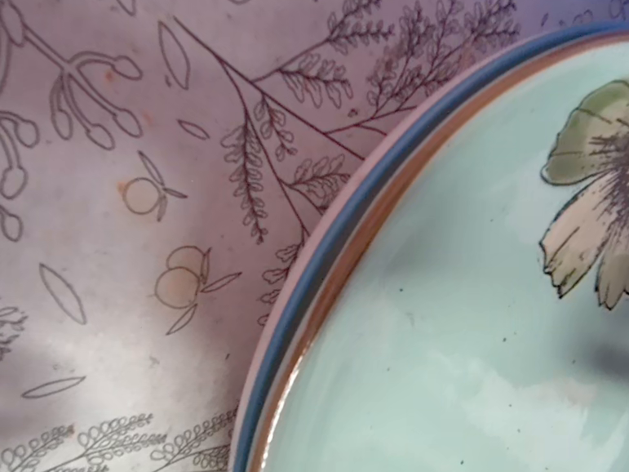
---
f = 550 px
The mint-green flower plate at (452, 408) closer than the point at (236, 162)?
No.
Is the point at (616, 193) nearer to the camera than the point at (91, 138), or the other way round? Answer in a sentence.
Of the point at (91, 138) and the point at (616, 193), the camera is closer to the point at (91, 138).
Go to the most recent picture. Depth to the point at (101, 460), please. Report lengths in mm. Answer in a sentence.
The distance between the lens and the point at (101, 460) is 125 millimeters.
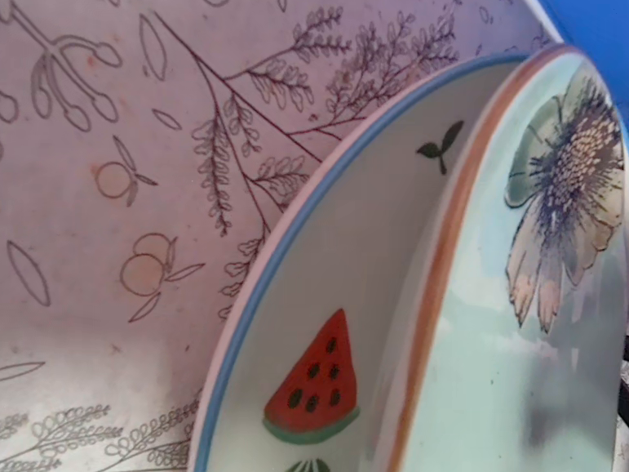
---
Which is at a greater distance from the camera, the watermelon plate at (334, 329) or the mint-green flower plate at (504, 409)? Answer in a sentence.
Seen from the camera, of the watermelon plate at (334, 329) and the mint-green flower plate at (504, 409) the further one is the mint-green flower plate.
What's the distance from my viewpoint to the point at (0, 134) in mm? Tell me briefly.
The point at (0, 134) sits 103 millimeters from the camera.
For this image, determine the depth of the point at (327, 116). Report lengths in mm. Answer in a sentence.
The range from the camera to the point at (327, 116) is 142 millimeters.
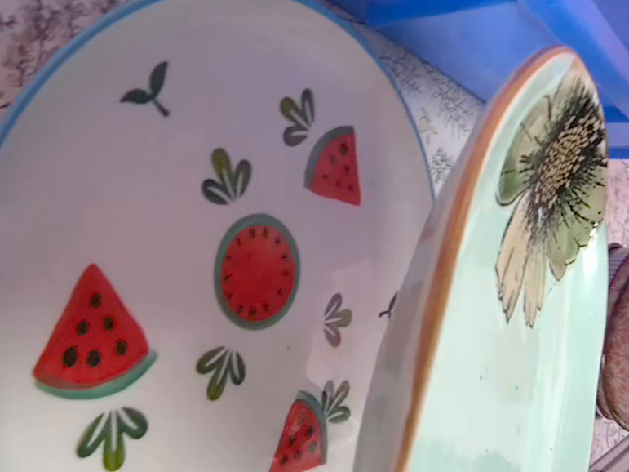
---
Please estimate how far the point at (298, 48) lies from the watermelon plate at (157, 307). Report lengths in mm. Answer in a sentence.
The distance separating the point at (298, 48) and the watermelon plate at (157, 307) is roughly 104 millimeters.
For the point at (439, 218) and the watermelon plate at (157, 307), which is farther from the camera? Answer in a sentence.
Comparing the watermelon plate at (157, 307) and the point at (439, 218), the more distant object is the watermelon plate at (157, 307).
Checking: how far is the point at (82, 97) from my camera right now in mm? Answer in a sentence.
The range from the camera to the point at (82, 97) is 159 millimeters.
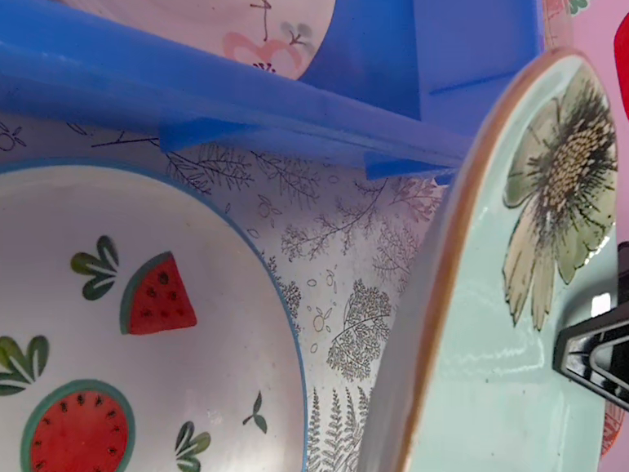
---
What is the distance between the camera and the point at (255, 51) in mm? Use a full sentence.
The distance between the camera and the point at (255, 51) comes out to 268 millimeters.
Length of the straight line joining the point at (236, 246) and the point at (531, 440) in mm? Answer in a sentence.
The straight-line distance between the point at (236, 246) and the point at (531, 440) is 144 millimeters.
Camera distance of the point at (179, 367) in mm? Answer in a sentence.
The estimated depth of the point at (179, 367) from the camera is 236 millimeters.
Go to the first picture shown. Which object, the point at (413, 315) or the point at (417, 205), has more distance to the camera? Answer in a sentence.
Looking at the point at (413, 315) and the point at (417, 205), the one further back is the point at (413, 315).
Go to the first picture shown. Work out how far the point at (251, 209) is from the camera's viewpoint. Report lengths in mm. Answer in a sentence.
The point at (251, 209) lies at roughly 123 millimeters from the camera.
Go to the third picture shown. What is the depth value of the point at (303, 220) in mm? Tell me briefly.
The point at (303, 220) is at a depth of 228 millimeters.
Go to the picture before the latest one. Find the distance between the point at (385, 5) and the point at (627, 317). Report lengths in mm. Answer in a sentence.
The direct distance between the point at (385, 5) and the point at (627, 317) works out to 224 millimeters.
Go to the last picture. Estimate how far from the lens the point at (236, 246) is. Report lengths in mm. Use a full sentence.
The distance between the camera and the point at (236, 246) comes out to 251 millimeters.
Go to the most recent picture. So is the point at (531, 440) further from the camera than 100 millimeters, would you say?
Yes.
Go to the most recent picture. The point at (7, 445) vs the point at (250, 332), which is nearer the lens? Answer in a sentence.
Of the point at (7, 445) and the point at (250, 332), the lower depth value goes to the point at (7, 445).
